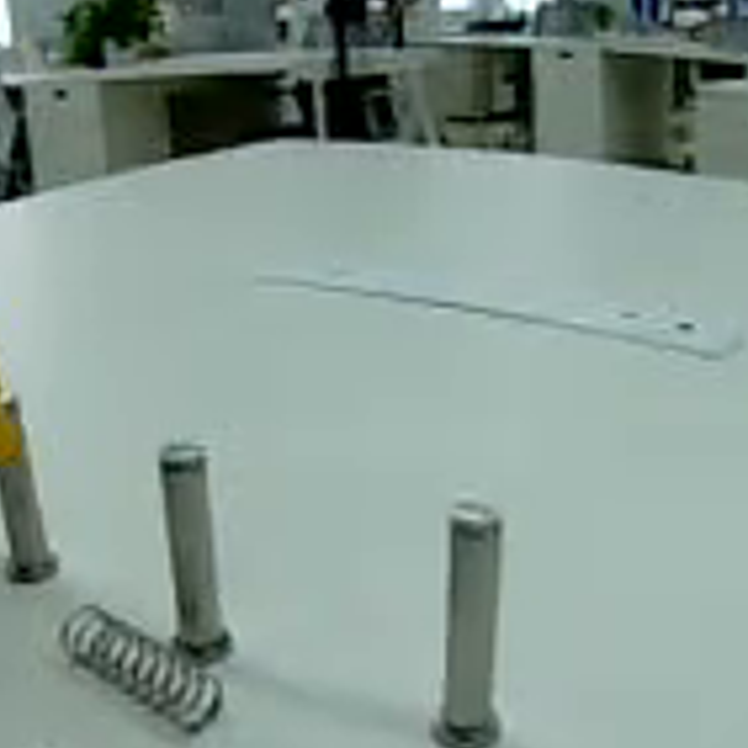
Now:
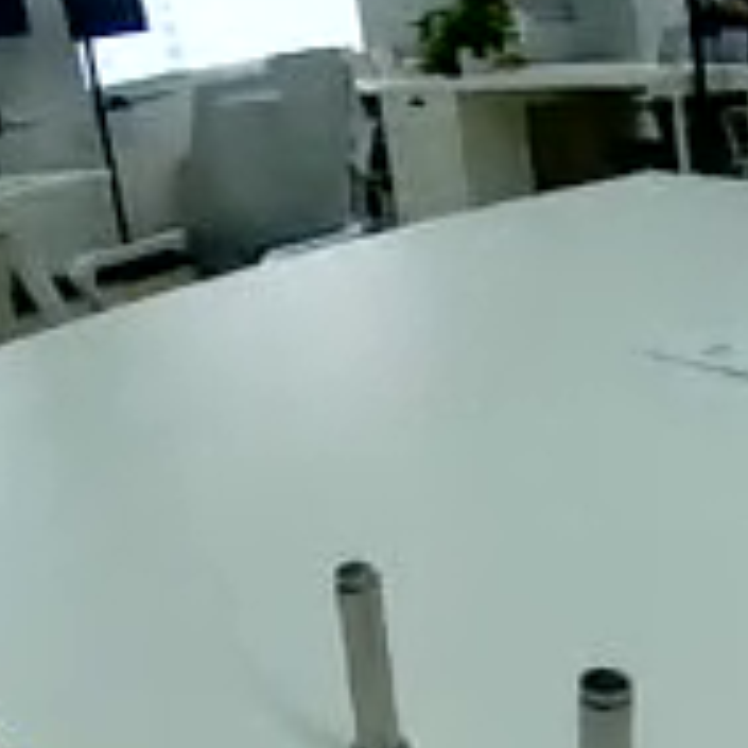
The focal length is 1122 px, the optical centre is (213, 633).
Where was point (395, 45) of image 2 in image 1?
[41, 38]
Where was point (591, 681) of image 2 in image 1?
[169, 467]
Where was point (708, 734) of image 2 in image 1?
[310, 537]
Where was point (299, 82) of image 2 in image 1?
out of view
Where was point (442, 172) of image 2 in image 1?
[82, 160]
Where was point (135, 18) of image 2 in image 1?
out of view
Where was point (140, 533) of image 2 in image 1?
out of view
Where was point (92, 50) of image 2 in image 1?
out of view
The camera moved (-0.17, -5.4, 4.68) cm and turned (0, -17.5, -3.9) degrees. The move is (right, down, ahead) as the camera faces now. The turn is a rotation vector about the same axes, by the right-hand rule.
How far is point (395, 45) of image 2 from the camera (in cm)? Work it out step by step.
Match in image 1: (41, 38)
Lens distortion: too large to triangulate
Depth ≈ 504.5 cm
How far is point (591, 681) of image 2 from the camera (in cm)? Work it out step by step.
Match in image 1: (169, 467)
Lens distortion: too large to triangulate
Depth ≈ 22.7 cm
